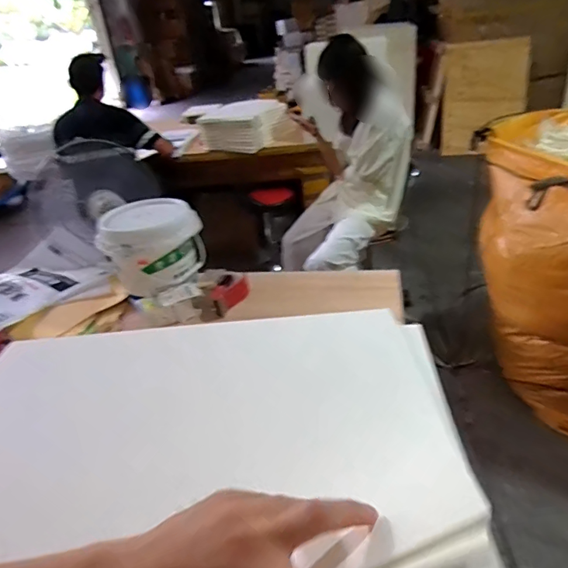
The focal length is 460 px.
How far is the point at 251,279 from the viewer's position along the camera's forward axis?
1329mm

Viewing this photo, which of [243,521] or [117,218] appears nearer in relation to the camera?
[243,521]

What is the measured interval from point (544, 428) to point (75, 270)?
1.819 m

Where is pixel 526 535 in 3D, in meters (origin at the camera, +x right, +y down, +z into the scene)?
(0.756, 0.785, 1.443)

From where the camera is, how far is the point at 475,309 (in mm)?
2043

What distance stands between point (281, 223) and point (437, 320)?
1.174 m

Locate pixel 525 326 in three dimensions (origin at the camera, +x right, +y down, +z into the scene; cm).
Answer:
(86.0, 15.3, 164.5)

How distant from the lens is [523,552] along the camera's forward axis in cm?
140.2

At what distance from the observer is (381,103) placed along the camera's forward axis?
71.78 inches

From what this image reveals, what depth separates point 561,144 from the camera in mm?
1785

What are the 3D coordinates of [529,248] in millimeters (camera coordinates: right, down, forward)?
(797, -115, 1499)

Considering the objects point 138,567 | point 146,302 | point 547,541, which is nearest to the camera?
point 138,567

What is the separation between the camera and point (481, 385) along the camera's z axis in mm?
1977

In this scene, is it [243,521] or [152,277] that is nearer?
[243,521]

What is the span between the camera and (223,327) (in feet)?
2.140

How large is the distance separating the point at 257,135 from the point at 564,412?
6.517ft

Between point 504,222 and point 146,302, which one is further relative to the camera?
point 504,222

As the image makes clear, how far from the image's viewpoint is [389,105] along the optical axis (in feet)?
5.934

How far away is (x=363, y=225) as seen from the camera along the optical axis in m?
1.900

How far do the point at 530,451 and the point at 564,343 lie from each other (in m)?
0.459

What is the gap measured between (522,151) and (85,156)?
194.6cm

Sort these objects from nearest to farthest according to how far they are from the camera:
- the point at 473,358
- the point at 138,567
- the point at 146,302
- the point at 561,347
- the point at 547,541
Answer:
the point at 138,567 → the point at 146,302 → the point at 547,541 → the point at 561,347 → the point at 473,358

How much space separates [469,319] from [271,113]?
1510 mm
